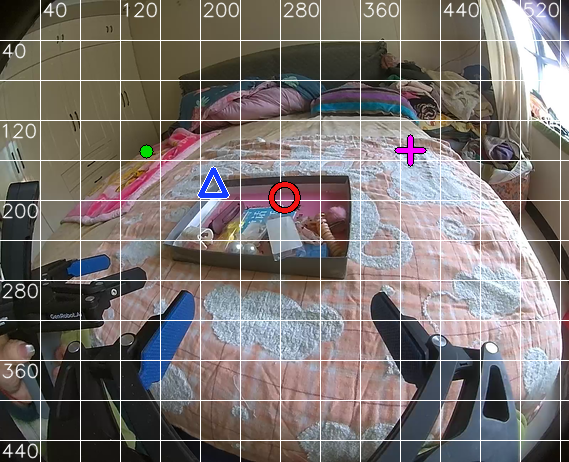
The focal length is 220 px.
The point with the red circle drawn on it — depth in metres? 0.449
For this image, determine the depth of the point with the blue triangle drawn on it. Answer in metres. 0.591
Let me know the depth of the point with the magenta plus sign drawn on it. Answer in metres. 0.581
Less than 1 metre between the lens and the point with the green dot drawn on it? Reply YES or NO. NO.
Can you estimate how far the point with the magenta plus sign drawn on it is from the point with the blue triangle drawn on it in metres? 0.622
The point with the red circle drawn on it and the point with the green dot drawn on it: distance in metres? 1.564
